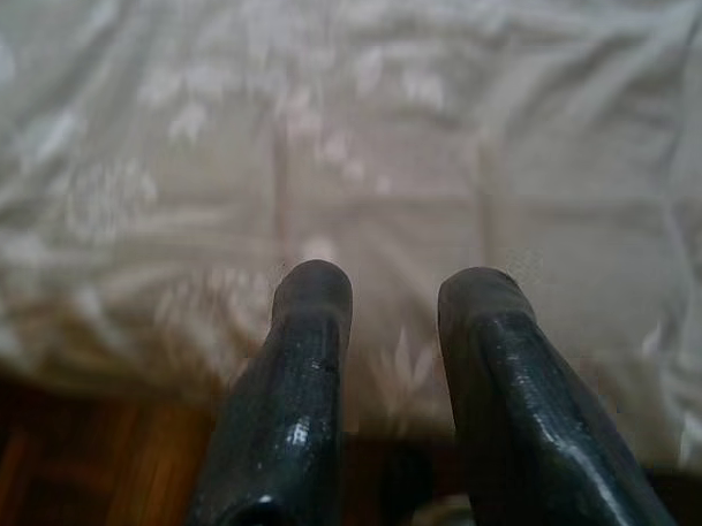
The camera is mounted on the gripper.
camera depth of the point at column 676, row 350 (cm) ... 29.5
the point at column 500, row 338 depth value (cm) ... 6.9
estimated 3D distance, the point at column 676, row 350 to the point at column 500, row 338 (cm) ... 29.8
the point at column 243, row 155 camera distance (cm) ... 33.2
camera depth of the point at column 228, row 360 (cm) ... 31.3
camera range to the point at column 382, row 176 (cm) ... 32.6
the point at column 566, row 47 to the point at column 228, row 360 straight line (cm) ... 34.1
